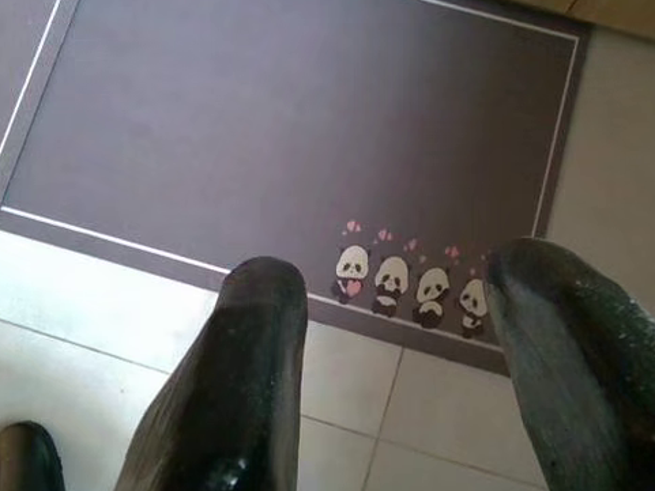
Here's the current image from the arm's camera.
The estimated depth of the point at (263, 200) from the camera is 65.3 cm.
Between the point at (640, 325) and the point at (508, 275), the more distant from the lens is the point at (508, 275).
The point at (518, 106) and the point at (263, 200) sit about 32.8 cm from each other.
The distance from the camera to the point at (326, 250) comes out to 64.4 cm.
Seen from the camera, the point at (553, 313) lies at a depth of 7.4 cm.
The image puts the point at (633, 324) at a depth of 6.6 cm.
